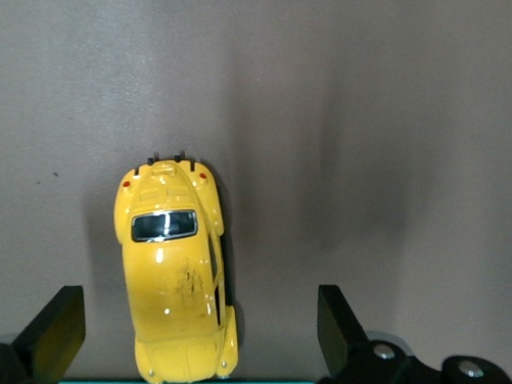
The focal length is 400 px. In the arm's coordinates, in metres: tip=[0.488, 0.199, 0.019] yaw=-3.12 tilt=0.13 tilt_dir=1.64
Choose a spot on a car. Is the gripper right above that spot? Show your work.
Car: pixel (170, 261)
Where the gripper would land: (202, 292)
Gap right in the picture ≈ -0.011 m
Gap up in the picture ≈ 0.023 m
Picture right, in the arm's axes = (cos(yaw), sin(yaw)) = (cos(-3.12), sin(-3.12)) = (-1.000, -0.022)
Picture up, in the arm's axes = (-sin(yaw), cos(yaw)) = (0.022, -1.000)
Move = gap right × picture right + gap up × picture up = -0.011 × (-1.000, -0.022) + 0.023 × (0.022, -1.000) = (0.012, -0.023) m
New position = tip + move = (0.488, 0.199) + (0.012, -0.023) = (0.500, 0.176) m
Distance to move = √(0.012² + (-0.023)²) = 0.026 m
Lined up (within 0.02 m)? 0.026 ≥ 0.02, so no
